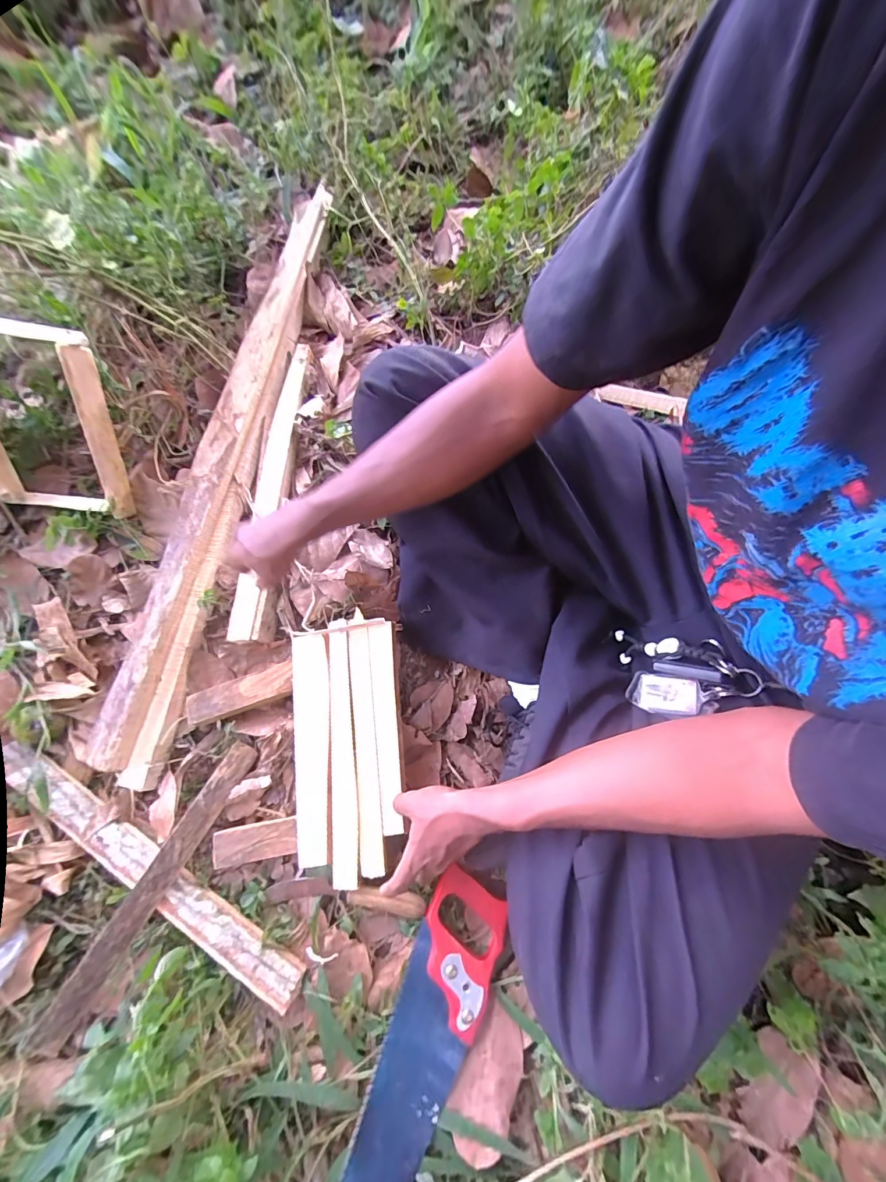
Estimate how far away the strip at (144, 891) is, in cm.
47.4
